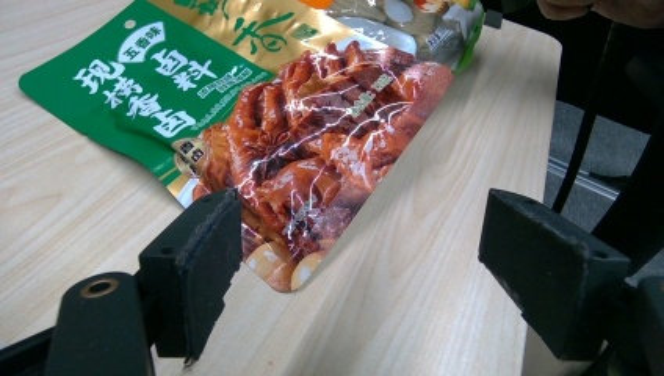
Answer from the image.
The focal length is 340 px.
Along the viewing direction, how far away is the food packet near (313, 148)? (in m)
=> Roughly 0.187 meters
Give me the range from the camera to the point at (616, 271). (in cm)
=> Roughly 6.5 centimeters
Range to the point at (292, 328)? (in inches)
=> Roughly 5.9 inches
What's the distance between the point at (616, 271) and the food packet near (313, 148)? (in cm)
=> Roughly 14.3 centimeters
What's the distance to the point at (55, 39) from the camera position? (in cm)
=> Roughly 26.0 centimeters
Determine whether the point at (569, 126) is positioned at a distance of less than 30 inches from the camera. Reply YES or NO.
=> NO
